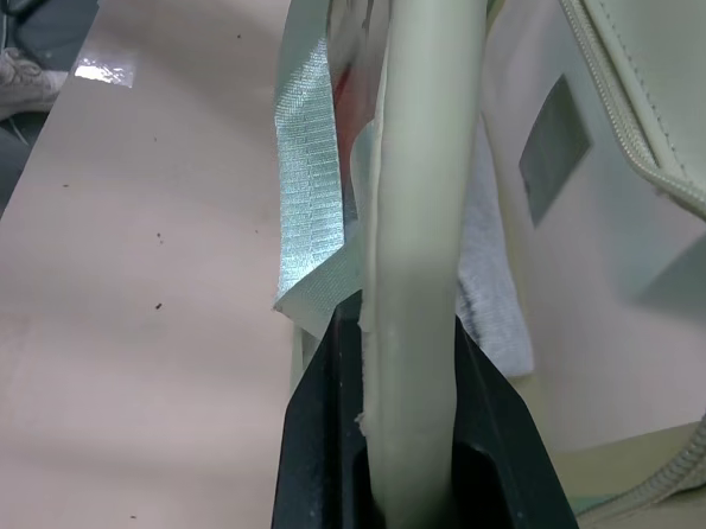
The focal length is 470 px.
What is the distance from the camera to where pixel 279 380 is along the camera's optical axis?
18.8 cm

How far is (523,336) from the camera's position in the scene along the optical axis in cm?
19.0

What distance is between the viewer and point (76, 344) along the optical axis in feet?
0.575

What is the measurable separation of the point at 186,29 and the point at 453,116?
0.265 meters

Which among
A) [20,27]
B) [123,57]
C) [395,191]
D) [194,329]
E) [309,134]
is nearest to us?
[395,191]

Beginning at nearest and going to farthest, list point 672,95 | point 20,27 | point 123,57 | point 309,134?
point 672,95
point 309,134
point 123,57
point 20,27

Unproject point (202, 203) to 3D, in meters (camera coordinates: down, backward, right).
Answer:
(-0.028, -0.216, -0.070)

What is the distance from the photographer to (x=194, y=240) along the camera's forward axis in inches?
8.14

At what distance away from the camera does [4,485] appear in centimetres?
15.0

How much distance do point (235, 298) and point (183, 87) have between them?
125 mm

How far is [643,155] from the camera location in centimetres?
10.6

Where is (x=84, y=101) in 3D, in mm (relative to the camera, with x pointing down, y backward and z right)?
(-81, -225, -133)

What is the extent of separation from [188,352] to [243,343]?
0.072 ft

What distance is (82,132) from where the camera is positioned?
21.7cm

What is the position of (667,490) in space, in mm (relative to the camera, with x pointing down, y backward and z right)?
(46, -96, 63)

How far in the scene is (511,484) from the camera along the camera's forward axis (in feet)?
0.181

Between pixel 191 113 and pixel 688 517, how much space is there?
0.245 metres

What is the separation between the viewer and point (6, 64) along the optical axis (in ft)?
2.982

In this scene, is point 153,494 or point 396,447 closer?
point 396,447

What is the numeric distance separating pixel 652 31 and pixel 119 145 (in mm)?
212

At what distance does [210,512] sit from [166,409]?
0.039 m

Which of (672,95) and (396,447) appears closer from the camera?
(396,447)

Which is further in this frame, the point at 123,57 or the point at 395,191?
the point at 123,57
